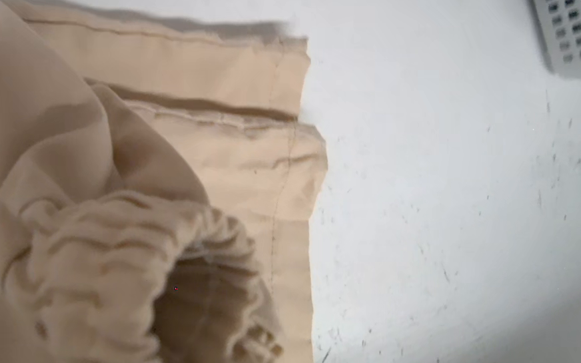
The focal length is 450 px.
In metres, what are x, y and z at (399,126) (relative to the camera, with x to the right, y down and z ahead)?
(0.076, -0.039, 0.366)

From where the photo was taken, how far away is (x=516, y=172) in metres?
0.437

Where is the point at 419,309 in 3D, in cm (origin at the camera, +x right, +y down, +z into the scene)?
(8.8, 8.7, 36.2)

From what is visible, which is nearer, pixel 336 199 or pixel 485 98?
pixel 336 199

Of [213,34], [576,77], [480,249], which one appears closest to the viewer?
[213,34]

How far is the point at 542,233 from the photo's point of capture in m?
0.450

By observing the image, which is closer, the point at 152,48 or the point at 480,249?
the point at 152,48

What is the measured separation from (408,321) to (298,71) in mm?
186

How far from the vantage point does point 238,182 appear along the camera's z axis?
0.279 m

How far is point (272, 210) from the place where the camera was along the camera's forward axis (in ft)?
0.964

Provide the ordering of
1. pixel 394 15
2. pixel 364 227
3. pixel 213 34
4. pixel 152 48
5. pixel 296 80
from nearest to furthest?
pixel 152 48 < pixel 213 34 < pixel 296 80 < pixel 364 227 < pixel 394 15

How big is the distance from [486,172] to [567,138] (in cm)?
11.5

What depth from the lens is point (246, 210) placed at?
0.283 m

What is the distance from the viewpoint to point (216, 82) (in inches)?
10.82

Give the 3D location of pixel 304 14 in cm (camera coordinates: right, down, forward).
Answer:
(0.6, -10.8, 32.3)

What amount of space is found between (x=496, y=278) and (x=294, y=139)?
0.709 feet

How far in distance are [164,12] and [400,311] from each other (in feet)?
0.829

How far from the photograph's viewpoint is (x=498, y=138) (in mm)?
428

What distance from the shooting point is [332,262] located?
320 mm

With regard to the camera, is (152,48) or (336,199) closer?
(152,48)

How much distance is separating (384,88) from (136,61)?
0.626ft

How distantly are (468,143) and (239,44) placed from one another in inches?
8.49

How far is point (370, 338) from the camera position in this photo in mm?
334
